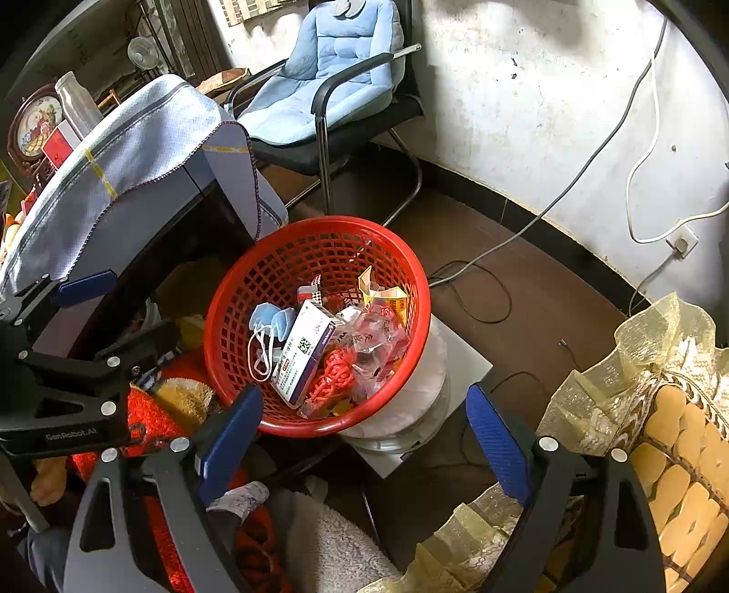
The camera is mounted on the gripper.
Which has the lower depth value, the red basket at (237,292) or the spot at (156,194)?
the spot at (156,194)
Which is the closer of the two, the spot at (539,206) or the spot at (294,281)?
the spot at (294,281)
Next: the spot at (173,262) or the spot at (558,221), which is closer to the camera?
the spot at (173,262)
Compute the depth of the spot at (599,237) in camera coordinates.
0.621 meters
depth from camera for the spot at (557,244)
0.781 meters
